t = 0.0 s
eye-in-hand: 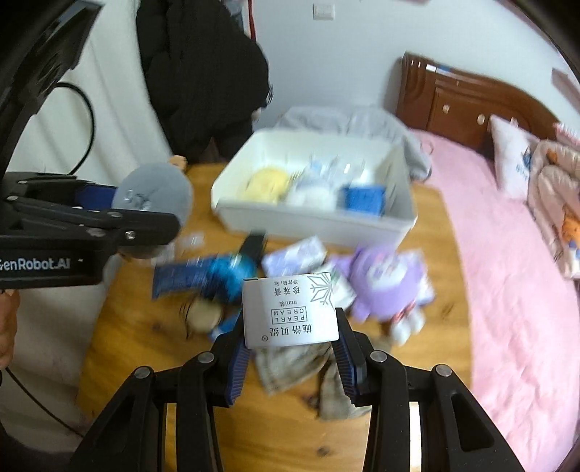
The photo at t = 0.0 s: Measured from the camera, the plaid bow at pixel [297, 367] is 24.4 centimeters away.
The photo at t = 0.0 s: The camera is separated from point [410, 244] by 35.1 centimeters.
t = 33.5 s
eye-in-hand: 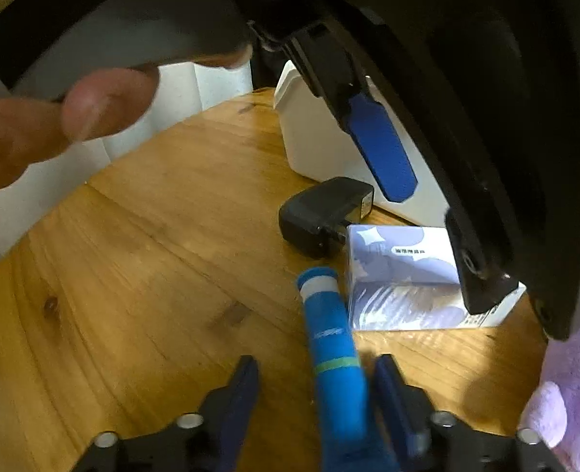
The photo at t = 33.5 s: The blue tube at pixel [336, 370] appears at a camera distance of 10.4 centimeters.
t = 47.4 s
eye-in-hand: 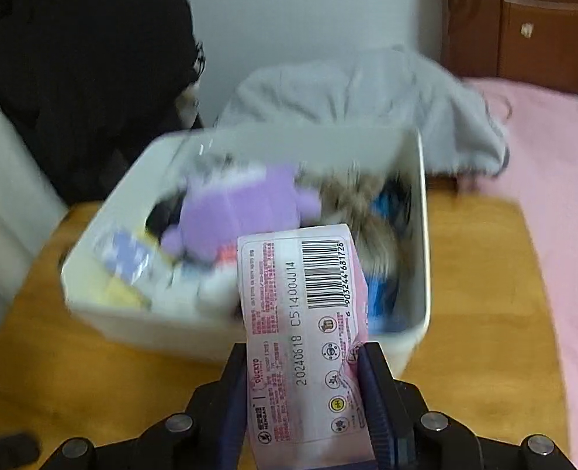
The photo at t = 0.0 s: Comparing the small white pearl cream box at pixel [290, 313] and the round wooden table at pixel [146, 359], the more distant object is the round wooden table.
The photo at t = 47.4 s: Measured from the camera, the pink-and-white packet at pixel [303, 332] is 10.7 centimeters away.
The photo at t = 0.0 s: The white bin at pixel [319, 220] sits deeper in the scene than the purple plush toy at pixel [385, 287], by 5.7 centimeters.
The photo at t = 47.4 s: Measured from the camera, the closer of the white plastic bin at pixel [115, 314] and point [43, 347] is the white plastic bin at pixel [115, 314].
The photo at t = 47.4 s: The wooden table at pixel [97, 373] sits 31.0 centimeters from the camera.
